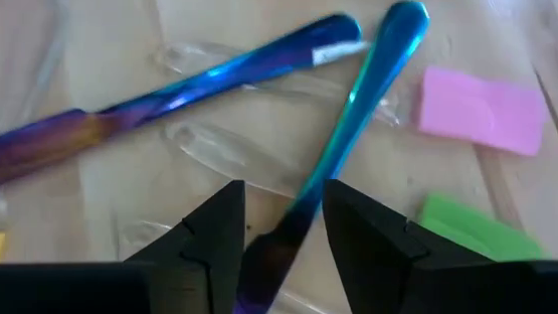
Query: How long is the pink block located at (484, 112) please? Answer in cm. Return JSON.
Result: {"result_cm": 6.0}
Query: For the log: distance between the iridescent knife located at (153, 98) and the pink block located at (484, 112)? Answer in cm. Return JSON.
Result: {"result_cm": 15.1}
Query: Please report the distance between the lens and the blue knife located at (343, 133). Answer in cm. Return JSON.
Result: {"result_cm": 14.6}
